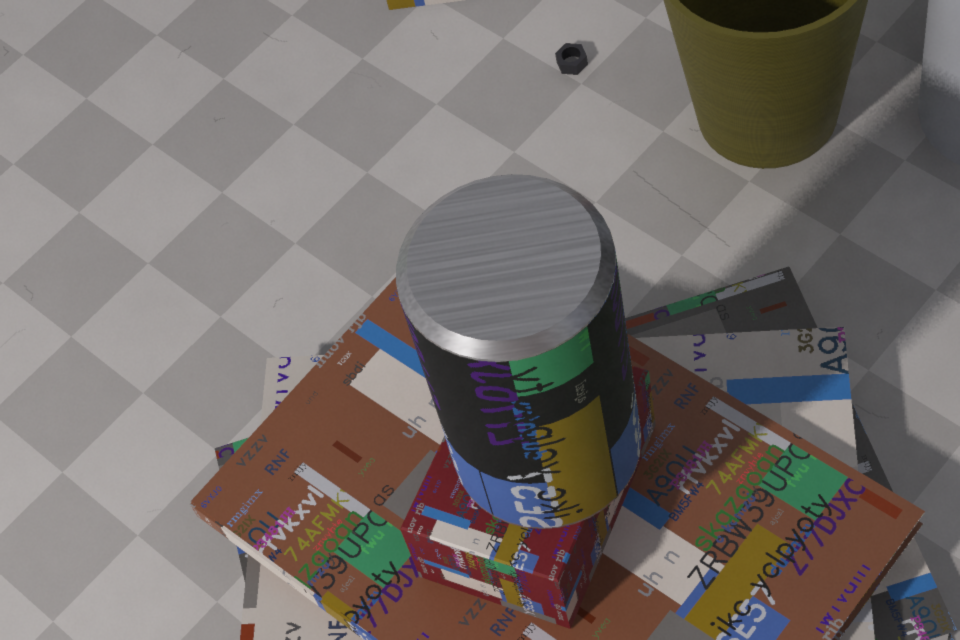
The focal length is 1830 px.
Input: How far do you reckon the can seen at [524, 347] is from the nut seen at [571, 52]? (Unit: centimeters) Just the number.
Output: 33.9
Input: How far is pixel [646, 371] from pixel [691, 629]? (Unit: centimeters) Just the number.
Output: 9.2
Input: Is the separation between the nut seen at [571, 52] and the camera under 100 cm? Answer yes or no.
Output: yes
Input: Quick one: depth of the can seen at [524, 347]? (Unit: centimeters) Just the number.
Output: 52.7
Input: camera to pixel [691, 629] distance pls
(Unit: centimeters) Just the number.
Output: 64.7
Input: What's the camera's distance to pixel [646, 371]? (Unit: centimeters) Just the number.
Output: 65.5
Input: If I'm looking through this camera, how far away is pixel [797, 326]? (Unit: centimeters) Just the number.
Output: 73.5
Input: How much further from the lens than pixel [814, 457] is pixel [931, 133]? (Unit: centimeters) Just the number.
Output: 10.7
